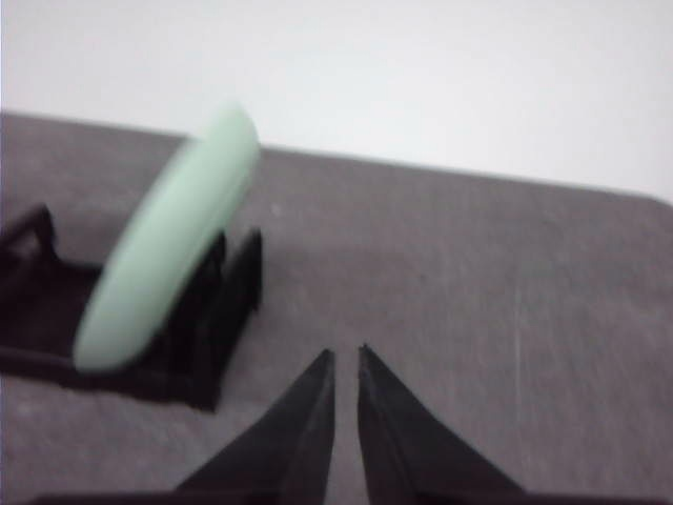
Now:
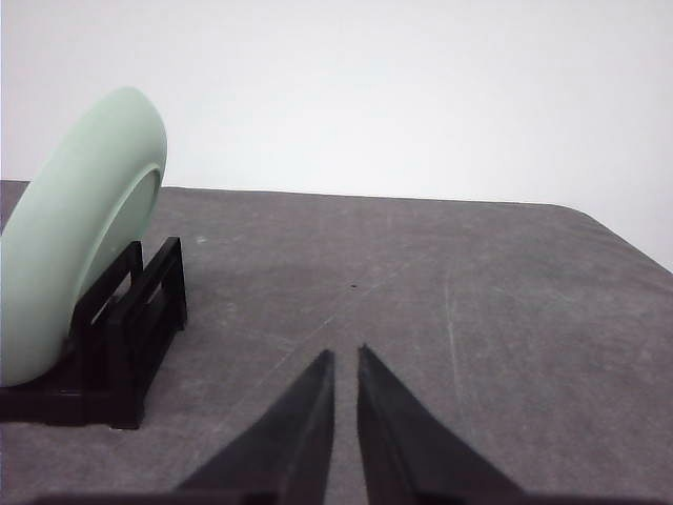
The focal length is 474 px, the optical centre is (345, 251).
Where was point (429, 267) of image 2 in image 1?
[502, 263]
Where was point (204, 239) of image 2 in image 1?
[279, 209]
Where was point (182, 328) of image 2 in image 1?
[256, 310]
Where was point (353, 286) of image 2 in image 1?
[422, 278]
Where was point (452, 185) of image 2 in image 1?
[538, 165]
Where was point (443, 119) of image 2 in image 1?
[538, 93]
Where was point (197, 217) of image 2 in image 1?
[274, 183]
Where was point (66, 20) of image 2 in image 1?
out of view
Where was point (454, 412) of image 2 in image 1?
[511, 436]
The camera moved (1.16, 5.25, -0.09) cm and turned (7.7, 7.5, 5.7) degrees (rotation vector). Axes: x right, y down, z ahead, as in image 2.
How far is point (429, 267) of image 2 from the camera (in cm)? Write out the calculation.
Match in image 1: (502, 263)
Lens distortion: small
Corrected for the turn = (502, 263) rotated by (-7.7, -7.5, -5.7) degrees = (440, 313)
Shift in y = 313 - 267 = 46 px
Pixels from centre = 313 - 251 = 62 px
Depth = (focal length × move down - pixels from centre × move ahead) / shift = (474 × 5.25 - 62 × (-0.09)) / 46 = (2488.5 - (-5.58)) / 46 = 2494.08 / 46 = 54.2 cm
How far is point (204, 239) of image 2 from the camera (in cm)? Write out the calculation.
Match in image 1: (279, 209)
Lens distortion: small
Corrected for the turn = (279, 209) rotated by (-7.7, -7.5, -5.7) degrees = (214, 283)
Shift in y = 283 - 239 = 44 px
Pixels from centre = 283 - 251 = 32 px
Depth = (focal length × move down - pixels from centre × move ahead) / shift = (474 × 5.25 - 32 × (-0.09)) / 44 = (2488.5 - (-2.88)) / 44 = 2491.38 / 44 = 56.6 cm
